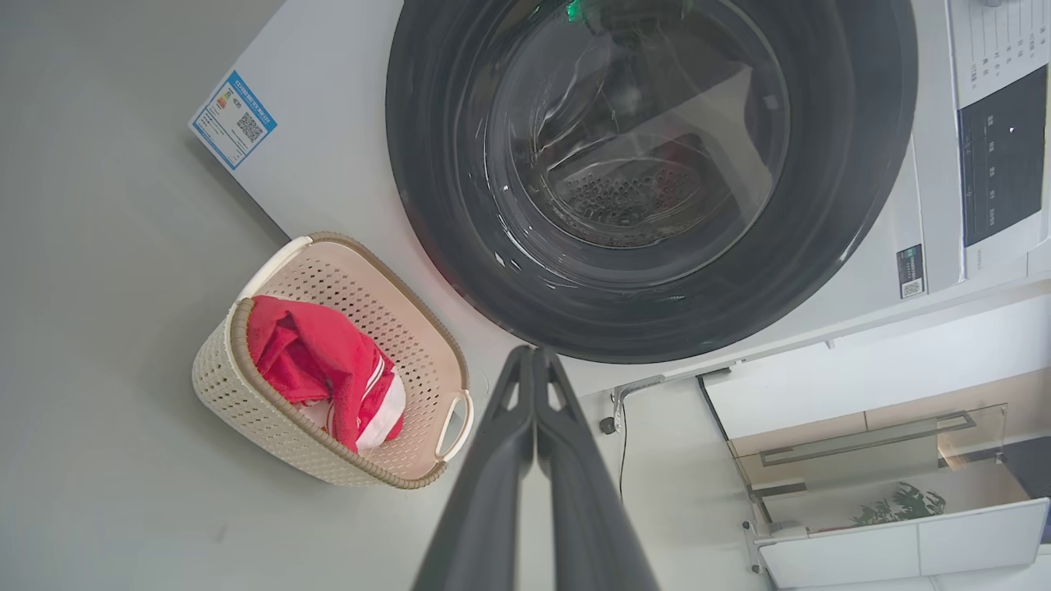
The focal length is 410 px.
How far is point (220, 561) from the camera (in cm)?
35.3
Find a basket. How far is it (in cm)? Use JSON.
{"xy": [323, 272], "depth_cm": 47.5}
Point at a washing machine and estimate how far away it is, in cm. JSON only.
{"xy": [662, 183], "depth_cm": 43.6}
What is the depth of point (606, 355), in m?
0.466
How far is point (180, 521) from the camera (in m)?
0.340
